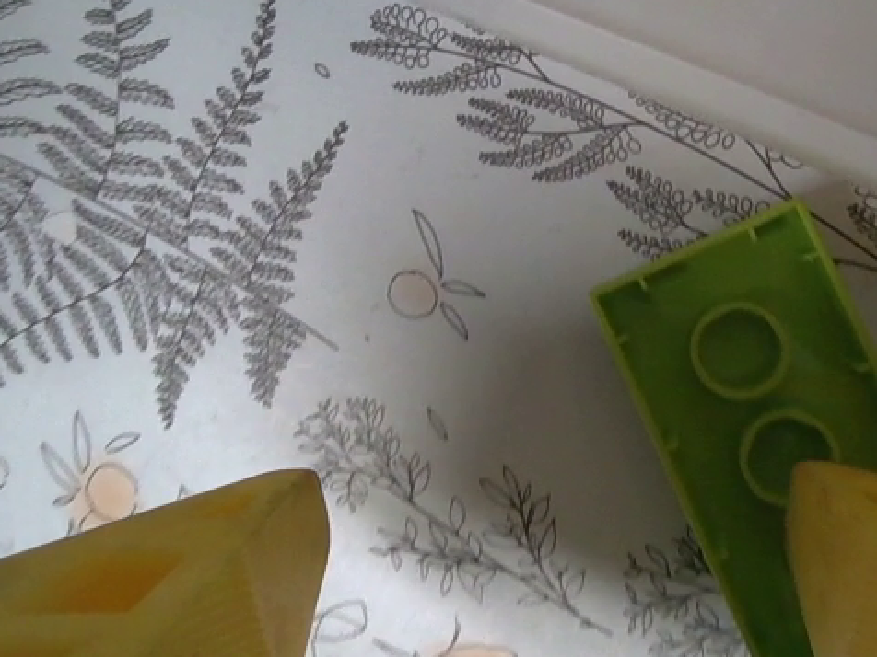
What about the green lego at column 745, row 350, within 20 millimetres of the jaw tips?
No
